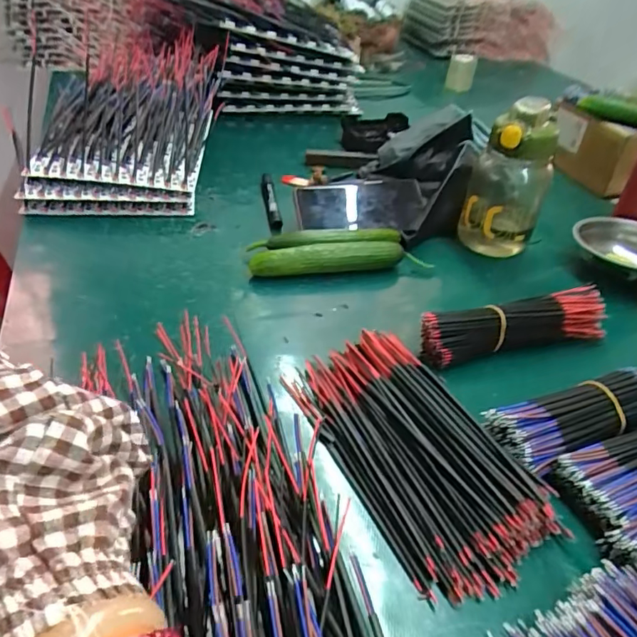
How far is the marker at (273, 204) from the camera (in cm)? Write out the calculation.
Opposite edges: (263, 174), (278, 234)
Physical size parallel to the image plane ≈ 8.1 cm
Size in pixels = √((278 − 263)² + (234 − 174)²) = 62 px
Focal length ≈ 510 px
Depth = focal length × physical size / size in pixels = 510 × 8.1 / 62 = 66.6 cm
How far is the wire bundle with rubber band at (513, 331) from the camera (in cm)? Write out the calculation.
Opposite edges: (421, 343), (605, 311)
Physical size parallel to the image plane ≈ 17.7 cm
Size in pixels = √((605 − 421)² + (343 − 311)²) = 187 px
Depth = focal length × physical size / size in pixels = 510 × 17.7 / 187 = 48.3 cm
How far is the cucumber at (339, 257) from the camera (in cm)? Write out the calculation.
Opposite edges: (247, 265), (412, 255)
Physical size parallel to the image plane ≈ 18.3 cm
Size in pixels = √((412 − 247)² + (265 − 255)²) = 165 px
Depth = focal length × physical size / size in pixels = 510 × 18.3 / 165 = 56.6 cm
